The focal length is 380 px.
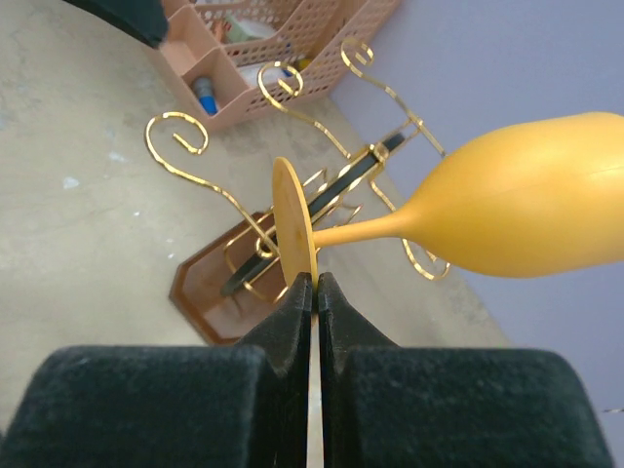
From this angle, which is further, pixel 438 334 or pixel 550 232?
pixel 438 334

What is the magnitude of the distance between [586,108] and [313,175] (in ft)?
1.385

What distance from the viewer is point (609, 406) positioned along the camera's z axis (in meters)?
0.721

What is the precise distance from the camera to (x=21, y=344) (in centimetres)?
39.1

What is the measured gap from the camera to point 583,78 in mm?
532

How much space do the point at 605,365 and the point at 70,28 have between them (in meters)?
1.054

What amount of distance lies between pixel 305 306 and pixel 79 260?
44.1 cm

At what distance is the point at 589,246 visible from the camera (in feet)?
0.532

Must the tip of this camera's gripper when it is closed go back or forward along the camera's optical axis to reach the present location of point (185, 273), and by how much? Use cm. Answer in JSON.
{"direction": "forward", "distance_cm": 34.5}

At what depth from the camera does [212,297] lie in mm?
498

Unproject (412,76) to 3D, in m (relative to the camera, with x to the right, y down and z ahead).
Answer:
(0.169, -0.291, 0.681)

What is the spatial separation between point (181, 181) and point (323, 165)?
0.270 metres

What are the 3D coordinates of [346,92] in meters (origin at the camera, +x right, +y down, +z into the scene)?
(0.057, -0.300, 0.780)

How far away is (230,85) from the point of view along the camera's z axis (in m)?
0.598

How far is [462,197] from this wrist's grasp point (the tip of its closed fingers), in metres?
0.074

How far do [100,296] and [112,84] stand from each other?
0.323 meters

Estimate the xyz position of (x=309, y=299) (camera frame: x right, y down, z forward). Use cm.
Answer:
(-0.3, 1.8, 11.6)

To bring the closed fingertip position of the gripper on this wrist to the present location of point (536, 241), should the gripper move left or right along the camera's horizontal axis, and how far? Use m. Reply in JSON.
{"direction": "right", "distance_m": 0.094}

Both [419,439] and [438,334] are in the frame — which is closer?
[419,439]

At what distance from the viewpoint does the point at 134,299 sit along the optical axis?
0.461 m

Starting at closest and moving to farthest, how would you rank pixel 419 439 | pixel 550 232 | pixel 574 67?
pixel 419 439, pixel 550 232, pixel 574 67

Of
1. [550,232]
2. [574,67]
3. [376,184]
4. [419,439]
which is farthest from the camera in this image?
[376,184]

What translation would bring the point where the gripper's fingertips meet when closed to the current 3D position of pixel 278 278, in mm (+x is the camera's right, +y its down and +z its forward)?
(-57, 41, 409)

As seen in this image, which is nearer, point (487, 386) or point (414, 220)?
point (487, 386)

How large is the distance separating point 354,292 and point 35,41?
0.589 meters

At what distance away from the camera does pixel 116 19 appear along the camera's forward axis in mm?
161

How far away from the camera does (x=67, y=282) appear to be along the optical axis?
43.3cm
